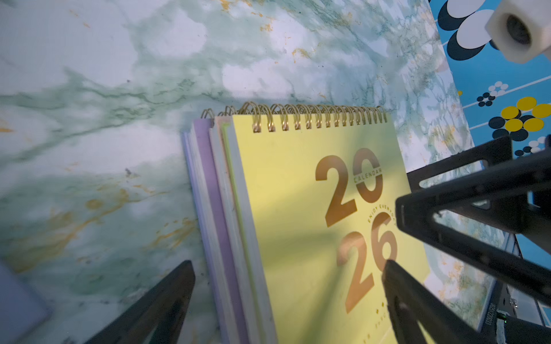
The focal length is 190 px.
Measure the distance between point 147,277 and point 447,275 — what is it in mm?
337

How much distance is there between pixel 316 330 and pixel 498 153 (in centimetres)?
17.1

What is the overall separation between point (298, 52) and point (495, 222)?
7.62 inches

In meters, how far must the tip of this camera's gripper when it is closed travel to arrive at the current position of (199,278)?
0.047

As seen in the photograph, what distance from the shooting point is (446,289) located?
0.815 ft

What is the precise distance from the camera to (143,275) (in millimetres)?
91

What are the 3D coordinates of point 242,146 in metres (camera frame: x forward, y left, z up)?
(0.088, 0.019, 0.007)

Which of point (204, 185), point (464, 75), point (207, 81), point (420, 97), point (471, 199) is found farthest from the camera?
point (464, 75)

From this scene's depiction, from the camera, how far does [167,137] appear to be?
0.352 ft

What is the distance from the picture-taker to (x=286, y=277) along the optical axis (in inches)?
3.49

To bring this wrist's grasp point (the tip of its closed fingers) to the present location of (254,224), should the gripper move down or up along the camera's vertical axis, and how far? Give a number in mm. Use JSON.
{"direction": "up", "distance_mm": 25}

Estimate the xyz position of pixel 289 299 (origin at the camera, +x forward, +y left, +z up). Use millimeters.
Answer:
(88, -2, -59)

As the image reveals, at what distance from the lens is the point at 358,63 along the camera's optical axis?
0.766 feet

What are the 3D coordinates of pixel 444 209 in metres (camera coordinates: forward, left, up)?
(0.081, -0.067, -0.019)

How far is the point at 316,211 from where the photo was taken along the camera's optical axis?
0.105 m

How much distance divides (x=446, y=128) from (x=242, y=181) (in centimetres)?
43.2

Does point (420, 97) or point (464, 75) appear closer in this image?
point (420, 97)

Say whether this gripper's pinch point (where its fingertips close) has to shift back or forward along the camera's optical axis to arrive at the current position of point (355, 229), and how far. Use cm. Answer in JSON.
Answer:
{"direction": "forward", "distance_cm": 2.5}

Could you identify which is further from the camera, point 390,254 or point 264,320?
point 390,254

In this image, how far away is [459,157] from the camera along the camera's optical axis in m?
0.153

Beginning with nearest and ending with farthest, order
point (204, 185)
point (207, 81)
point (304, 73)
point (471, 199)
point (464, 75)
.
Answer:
point (471, 199), point (204, 185), point (207, 81), point (304, 73), point (464, 75)

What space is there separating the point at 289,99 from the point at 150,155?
10.6 centimetres

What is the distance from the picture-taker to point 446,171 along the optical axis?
15.8 centimetres

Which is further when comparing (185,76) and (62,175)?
(185,76)

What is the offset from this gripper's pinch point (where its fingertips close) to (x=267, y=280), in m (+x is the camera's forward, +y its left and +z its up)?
(-0.012, 0.008, 0.002)

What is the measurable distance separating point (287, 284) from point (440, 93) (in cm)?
46.3

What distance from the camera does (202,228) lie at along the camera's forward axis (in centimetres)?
10.5
